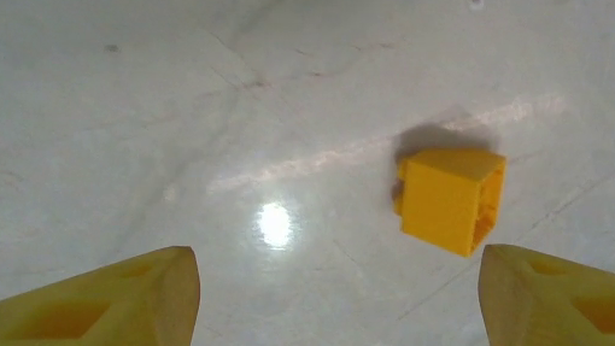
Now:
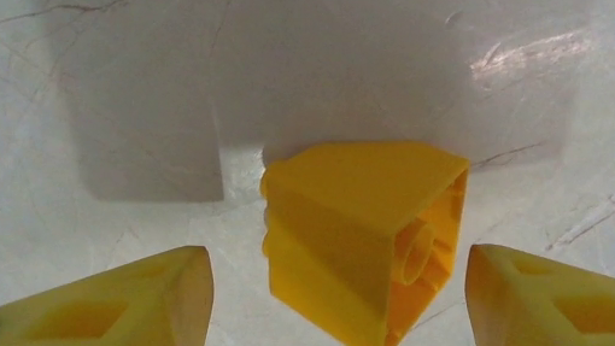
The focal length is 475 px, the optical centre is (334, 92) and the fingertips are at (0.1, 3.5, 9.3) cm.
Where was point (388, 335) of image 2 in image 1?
[471, 242]
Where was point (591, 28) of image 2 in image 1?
[564, 90]
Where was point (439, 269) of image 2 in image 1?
[489, 220]
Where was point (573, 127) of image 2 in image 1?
[558, 143]
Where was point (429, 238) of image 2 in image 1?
[485, 201]
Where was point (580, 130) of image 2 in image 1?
[562, 145]
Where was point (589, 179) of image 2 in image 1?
[567, 173]
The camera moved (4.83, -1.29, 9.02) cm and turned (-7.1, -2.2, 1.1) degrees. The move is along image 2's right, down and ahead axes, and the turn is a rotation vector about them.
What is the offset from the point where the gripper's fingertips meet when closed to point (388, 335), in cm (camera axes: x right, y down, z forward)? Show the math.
Same point in image 1: (471, 242)
Lens distortion: small
Corrected for the turn = (471, 242) rotated by (7.1, 2.2, -1.1) degrees = (489, 178)
Shift in y = 178 − 335 = -157 px
Pixels from centre = 178 − 92 = 86 px
Depth = (focal length × move down − pixels from centre × move ahead) ÷ shift = (475 × (-1.29) − 86 × 9.02) ÷ (-157) = (-612.75 − 775.72) ÷ (-157) = -1388.47 ÷ (-157) = 8.8 cm
Right of the camera = (x − centre x) × depth ÷ focal length = (388 − 334) × 8.8 ÷ 475 = 1.0 cm
Down from the camera = (y − centre y) × depth ÷ focal length = (335 − 92) × 8.8 ÷ 475 = 4.5 cm
From the fingertips = (right, down, depth) − fingertips = (1.0, 4.5, 8.8) − (0.1, 3.5, 9.3) = (0.9, 1.0, -0.5) cm
Between the fingers? yes
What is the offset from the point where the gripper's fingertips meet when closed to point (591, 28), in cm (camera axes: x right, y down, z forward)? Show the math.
Same point in image 1: (564, 90)
Lens distortion: small
Corrected for the turn = (564, 90) rotated by (7.1, 2.2, -1.1) degrees = (589, 25)
Shift in y = 25 − 28 = -3 px, too small to triangulate
Depth by eye ≈ 9.9 cm
Right of the camera = (x − centre x) × depth ÷ focal length = (591 − 334) × 9.9 ÷ 475 = 5.4 cm
Down from the camera = (y − centre y) × depth ÷ focal length = (28 − 92) × 9.9 ÷ 475 = -1.3 cm
From the fingertips = (right, down, depth) − fingertips = (5.4, -1.3, 9.9) − (0.1, 3.5, 9.3) = (5.3, -4.8, 0.6) cm
Between the fingers? no
